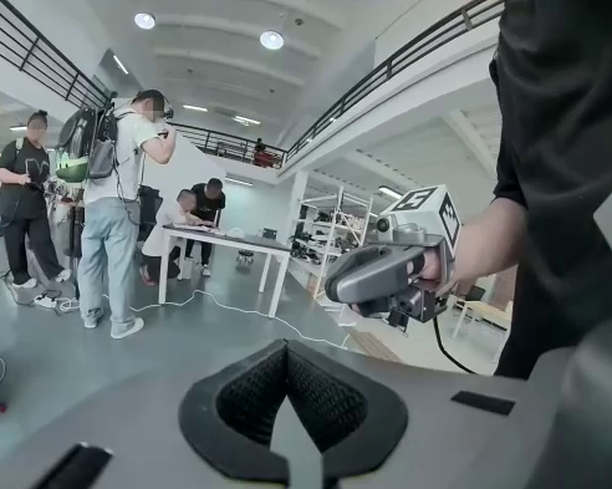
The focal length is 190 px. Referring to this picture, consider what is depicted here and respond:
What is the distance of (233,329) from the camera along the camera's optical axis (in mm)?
1478

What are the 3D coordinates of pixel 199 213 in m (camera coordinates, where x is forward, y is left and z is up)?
(2.313, 1.447, 0.437)

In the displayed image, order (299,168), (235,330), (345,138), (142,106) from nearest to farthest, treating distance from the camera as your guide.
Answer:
1. (142,106)
2. (235,330)
3. (345,138)
4. (299,168)

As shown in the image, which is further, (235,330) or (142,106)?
(235,330)

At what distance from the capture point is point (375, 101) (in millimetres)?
1922

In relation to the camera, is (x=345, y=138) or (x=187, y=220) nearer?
(x=187, y=220)

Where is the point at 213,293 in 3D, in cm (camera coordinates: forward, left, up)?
(203.6, 110.0, -58.4)

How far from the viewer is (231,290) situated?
2.273m

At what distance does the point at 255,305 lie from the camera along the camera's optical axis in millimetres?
2052

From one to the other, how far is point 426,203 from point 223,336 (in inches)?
62.97

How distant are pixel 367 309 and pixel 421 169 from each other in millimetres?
4123

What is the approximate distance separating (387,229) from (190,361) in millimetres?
1357

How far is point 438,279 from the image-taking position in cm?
20.0

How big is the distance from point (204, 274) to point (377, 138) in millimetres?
3058

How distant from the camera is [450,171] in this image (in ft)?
9.564

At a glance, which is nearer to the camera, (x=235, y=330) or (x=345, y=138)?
(x=235, y=330)

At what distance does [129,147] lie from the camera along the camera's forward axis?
733mm

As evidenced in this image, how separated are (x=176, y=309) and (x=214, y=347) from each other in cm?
62.3

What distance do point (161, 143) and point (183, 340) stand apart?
1.330 m

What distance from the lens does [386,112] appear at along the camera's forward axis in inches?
72.84

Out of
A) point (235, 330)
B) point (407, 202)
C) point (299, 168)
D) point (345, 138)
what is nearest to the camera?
point (407, 202)

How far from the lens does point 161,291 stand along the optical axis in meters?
1.402

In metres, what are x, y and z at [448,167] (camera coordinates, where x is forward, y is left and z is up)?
(2.830, -2.538, 1.355)
